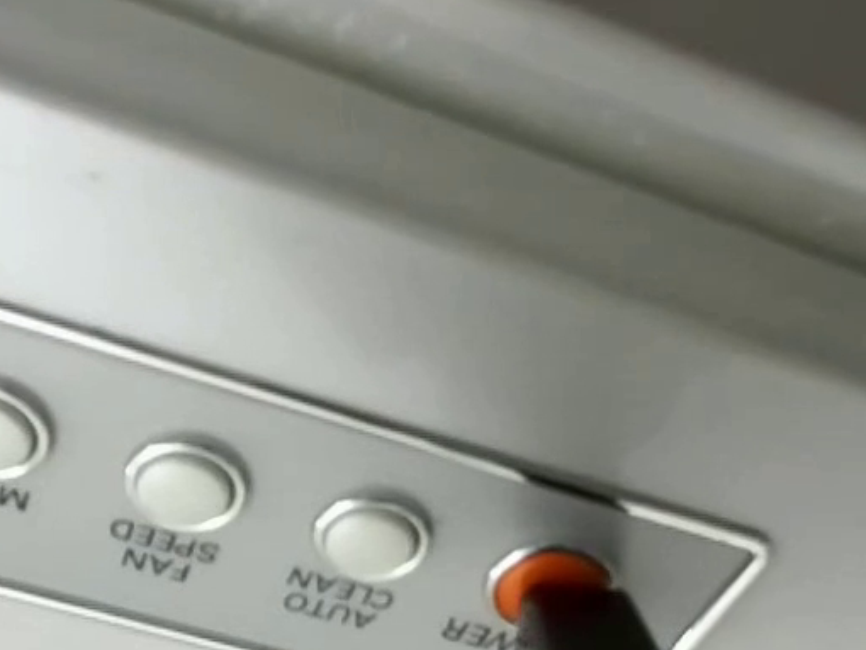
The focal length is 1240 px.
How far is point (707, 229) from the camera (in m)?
0.148
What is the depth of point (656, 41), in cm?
13.1
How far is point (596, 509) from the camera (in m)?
0.164
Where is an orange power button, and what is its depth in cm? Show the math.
Location: (551, 567)
Edge pixels: (493, 599), (594, 558)
Apparent size = sqrt((594 - 493)^2 + (599 - 558)^2) = 109 px
True size ≈ 1.5 cm
Depth = focal length * true size / apparent size = 1240 * 1.5 / 109 = 17.1 cm
